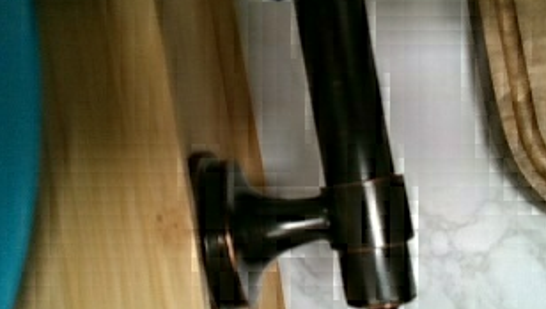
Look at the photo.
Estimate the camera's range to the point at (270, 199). The camera is 158 millimetres from the point at (270, 199).
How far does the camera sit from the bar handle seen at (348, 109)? 153 millimetres, roughly.
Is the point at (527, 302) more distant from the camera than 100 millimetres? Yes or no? yes
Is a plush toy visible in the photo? No, there is no plush toy in view.
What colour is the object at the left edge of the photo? The object at the left edge is blue.
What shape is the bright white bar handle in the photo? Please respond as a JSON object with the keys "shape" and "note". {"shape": "cylindrical", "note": "The bar handle is not bright white; it is a dark, nearly black colour."}
